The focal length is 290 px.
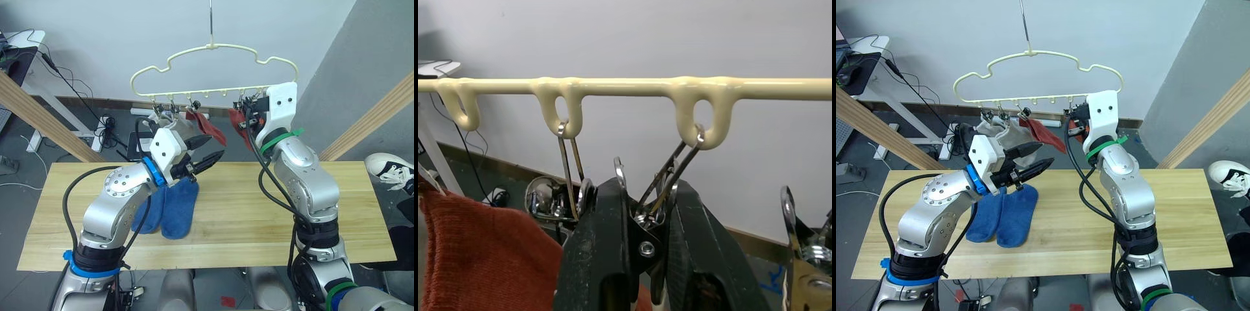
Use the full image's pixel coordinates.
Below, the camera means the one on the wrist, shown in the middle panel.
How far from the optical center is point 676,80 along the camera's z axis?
0.079 meters

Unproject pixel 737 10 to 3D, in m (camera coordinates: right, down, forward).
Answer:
(0.257, -0.334, 0.656)

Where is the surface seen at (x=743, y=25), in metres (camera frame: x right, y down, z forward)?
(0.276, -0.303, 0.667)

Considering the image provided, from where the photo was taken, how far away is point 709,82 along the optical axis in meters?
0.076

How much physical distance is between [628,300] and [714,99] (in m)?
0.054

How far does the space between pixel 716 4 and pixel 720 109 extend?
70.6 centimetres

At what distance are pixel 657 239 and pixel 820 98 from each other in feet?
0.183

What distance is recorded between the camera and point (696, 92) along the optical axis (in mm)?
77

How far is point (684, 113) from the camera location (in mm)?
80

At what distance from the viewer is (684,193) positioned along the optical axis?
83 mm

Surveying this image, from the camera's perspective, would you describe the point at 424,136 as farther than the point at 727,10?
Yes

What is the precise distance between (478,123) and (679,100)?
0.075m

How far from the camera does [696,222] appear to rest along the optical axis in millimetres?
73

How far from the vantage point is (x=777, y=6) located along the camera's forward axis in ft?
2.043

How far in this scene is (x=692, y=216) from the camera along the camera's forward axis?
0.074 metres

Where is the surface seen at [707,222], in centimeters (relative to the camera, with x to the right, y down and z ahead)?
(2.1, 1.7, 7.3)

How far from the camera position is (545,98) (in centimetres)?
8.9

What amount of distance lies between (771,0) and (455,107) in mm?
719
